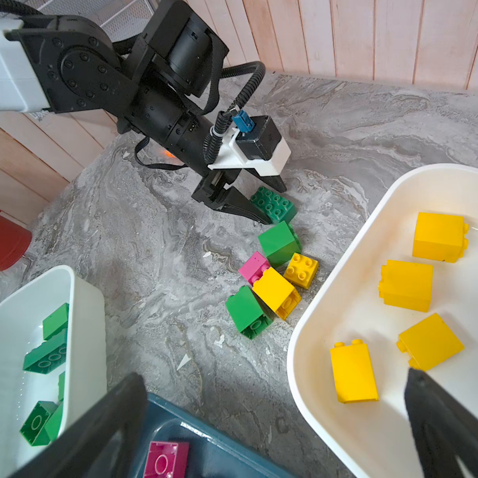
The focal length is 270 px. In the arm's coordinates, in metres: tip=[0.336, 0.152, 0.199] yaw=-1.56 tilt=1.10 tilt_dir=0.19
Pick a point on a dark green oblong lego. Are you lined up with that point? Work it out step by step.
Dark green oblong lego: at (275, 202)
Where the gripper would land if it went straight down: (332, 410)
Gap right in the picture: about -0.049 m
Gap up in the picture: about 0.226 m
Picture right, in the arm's axes = (cos(yaw), sin(yaw)) = (cos(-1.56), sin(-1.56)) = (0.011, -1.000)
Picture up, in the arm's axes = (-sin(yaw), cos(yaw)) = (1.000, 0.011)
Move = gap right * picture right + gap up * picture up = -0.049 * (0.011, -1.000) + 0.226 * (1.000, 0.011) = (0.225, 0.051) m
New position = tip + move = (0.336, 0.152) + (0.225, 0.051) = (0.561, 0.203) m
Distance to move = sqrt(0.225^2 + 0.051^2) = 0.231 m
Lined up (within 0.02 m)? 0.231 >= 0.02, so no
